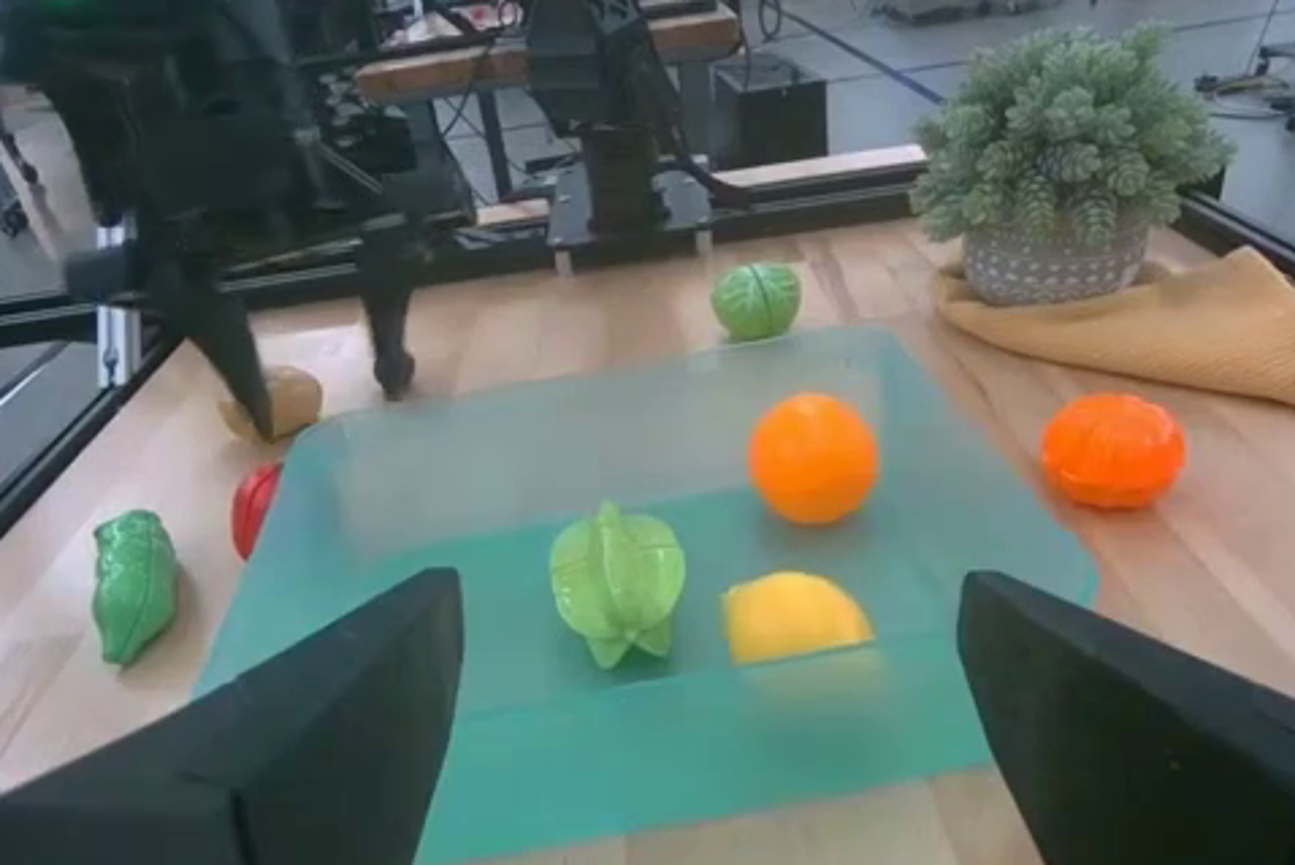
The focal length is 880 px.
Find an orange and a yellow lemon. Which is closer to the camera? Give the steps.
Orange: at (814, 446), depth ≈ 35.1 cm
Yellow lemon: at (795, 614), depth ≈ 29.2 cm
Compare the depths: 29.2 < 35.1
Answer: yellow lemon
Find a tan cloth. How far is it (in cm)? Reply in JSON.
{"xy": [1217, 329], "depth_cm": 41.8}
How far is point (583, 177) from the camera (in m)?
0.72
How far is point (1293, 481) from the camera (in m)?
0.36
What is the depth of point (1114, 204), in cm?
41.5
